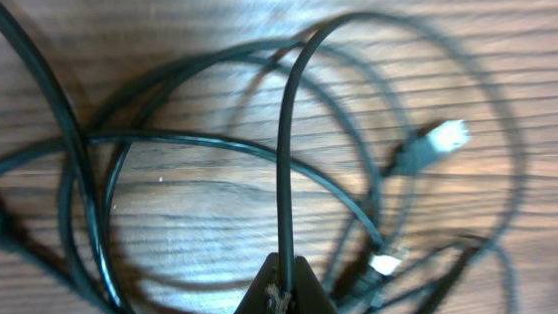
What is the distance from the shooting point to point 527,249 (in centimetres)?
18.6

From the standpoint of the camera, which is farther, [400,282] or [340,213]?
[400,282]

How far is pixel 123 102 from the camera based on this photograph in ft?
0.364

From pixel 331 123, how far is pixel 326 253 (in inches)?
2.44

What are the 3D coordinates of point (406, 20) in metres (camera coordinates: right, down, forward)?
(0.051, -0.055, 0.127)

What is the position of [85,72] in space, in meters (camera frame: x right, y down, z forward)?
(-0.063, -0.028, 0.106)

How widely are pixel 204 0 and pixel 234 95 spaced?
3.3cm

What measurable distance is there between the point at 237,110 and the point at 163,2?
4.3 centimetres

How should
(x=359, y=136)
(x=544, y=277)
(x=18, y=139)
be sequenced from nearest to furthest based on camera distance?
1. (x=18, y=139)
2. (x=359, y=136)
3. (x=544, y=277)

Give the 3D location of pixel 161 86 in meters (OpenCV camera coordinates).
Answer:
(-0.040, -0.024, 0.113)

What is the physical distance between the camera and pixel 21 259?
11.9cm

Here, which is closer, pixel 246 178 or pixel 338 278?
pixel 246 178

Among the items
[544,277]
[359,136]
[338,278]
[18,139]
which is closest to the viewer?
[18,139]

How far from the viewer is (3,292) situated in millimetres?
121

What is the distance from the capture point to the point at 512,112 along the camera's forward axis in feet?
0.503

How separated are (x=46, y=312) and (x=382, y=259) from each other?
14.3cm

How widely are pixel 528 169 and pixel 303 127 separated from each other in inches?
5.18

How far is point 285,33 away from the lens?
0.385 ft

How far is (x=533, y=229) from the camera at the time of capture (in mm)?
182

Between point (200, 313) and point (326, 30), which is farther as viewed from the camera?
point (200, 313)

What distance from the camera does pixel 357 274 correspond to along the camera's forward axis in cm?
15.9

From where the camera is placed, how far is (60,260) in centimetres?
12.2

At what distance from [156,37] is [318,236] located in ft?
0.340
